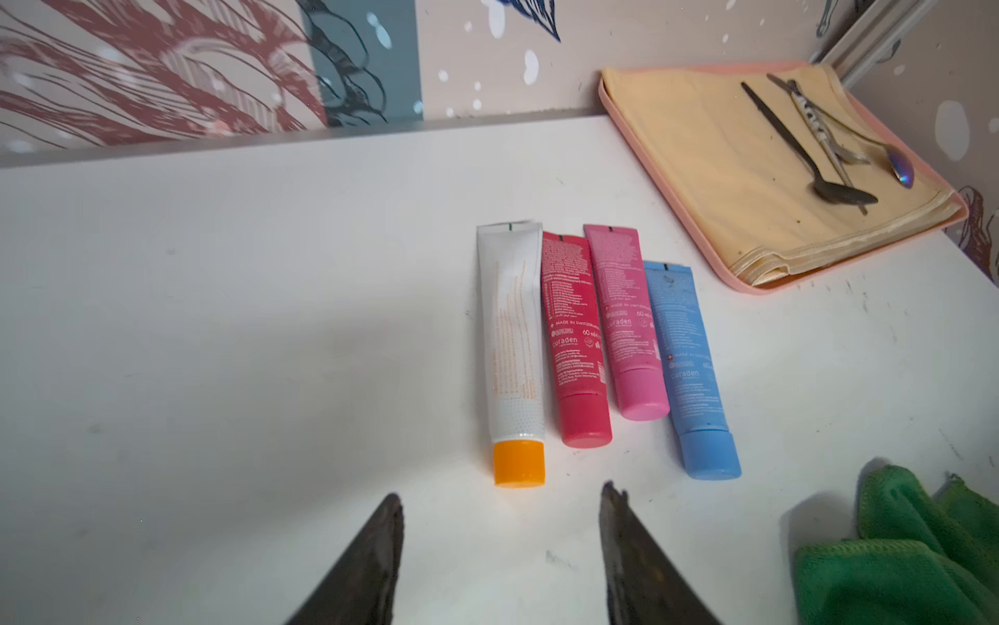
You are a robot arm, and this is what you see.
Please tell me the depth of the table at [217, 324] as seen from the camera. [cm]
The table at [217, 324] sits about 20.9 cm away.
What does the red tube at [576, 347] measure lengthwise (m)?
Around 0.147 m long.
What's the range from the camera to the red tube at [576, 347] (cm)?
About 21.8 cm from the camera.
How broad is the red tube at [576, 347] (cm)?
3.5 cm
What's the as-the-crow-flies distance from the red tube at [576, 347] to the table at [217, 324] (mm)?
Roughly 218 mm.
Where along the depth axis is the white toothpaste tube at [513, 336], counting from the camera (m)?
Looks like 0.215 m.
